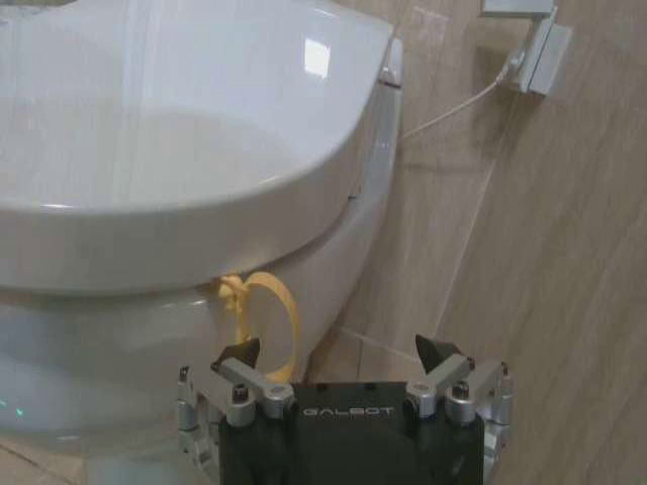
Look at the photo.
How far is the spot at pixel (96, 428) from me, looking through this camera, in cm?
22.6 centimetres.

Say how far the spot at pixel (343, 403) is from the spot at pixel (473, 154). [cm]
64.8 centimetres.

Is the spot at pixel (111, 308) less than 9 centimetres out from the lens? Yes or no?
No.

